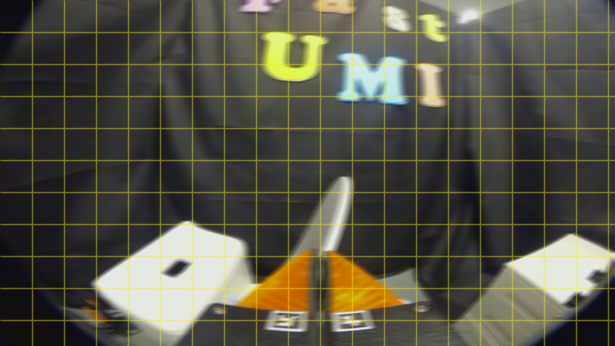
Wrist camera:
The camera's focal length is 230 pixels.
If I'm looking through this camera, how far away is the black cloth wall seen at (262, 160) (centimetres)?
111.4
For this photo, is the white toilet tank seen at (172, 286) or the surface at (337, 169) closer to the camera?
white toilet tank seen at (172, 286)
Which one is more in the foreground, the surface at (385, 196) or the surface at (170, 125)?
surface at (170, 125)
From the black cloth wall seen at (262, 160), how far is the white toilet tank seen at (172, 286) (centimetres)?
86.5
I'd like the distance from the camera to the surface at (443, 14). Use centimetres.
110.2
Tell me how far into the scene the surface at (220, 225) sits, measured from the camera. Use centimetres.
112.2
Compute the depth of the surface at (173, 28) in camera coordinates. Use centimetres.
80.8
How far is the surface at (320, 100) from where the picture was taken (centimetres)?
111.3
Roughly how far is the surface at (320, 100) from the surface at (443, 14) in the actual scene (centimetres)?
134.8
